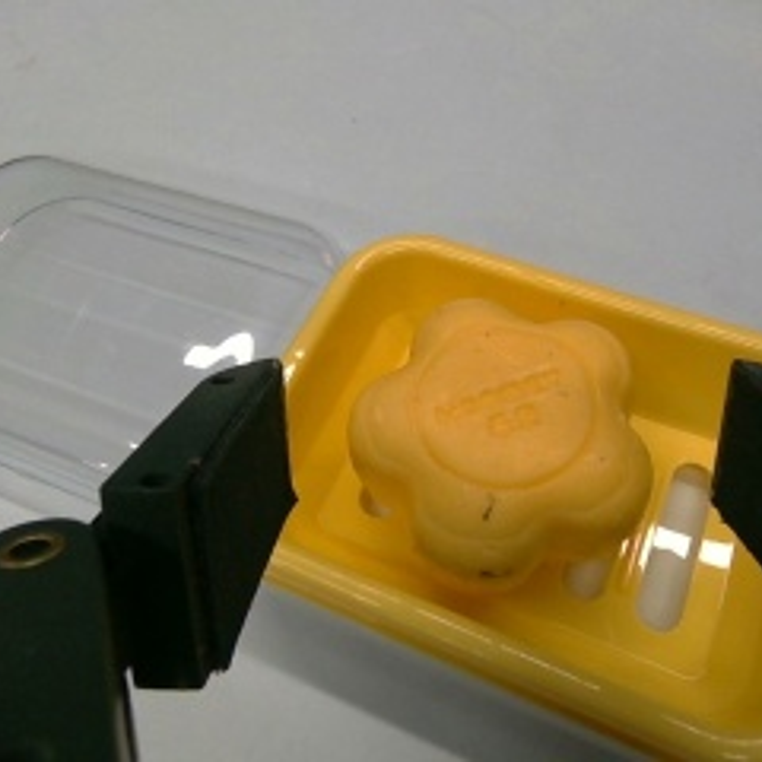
If the photo were rotated a quarter turn clockwise, would the yellow flower-shaped soap bar end up nearer the bottom or top?
Bottom.
To slide the yellow dish near (712, 690) away from the centre of the photo, which side of it should I push, left or right?
Left.
